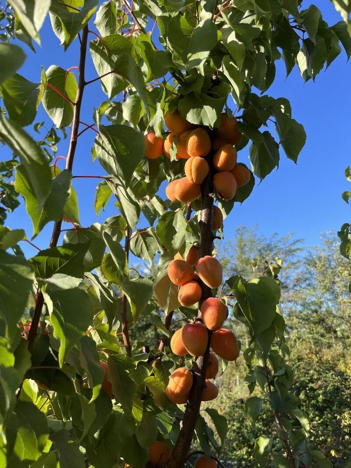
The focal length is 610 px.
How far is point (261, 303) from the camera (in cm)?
86.6
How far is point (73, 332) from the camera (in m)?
0.641
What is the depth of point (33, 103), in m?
0.693
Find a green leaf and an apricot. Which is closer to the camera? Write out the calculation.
Green leaf: pixel (69, 316), depth ≈ 64.7 cm
Apricot: pixel (105, 382), depth ≈ 87.5 cm
Depths: 64.7 < 87.5
Closer: green leaf
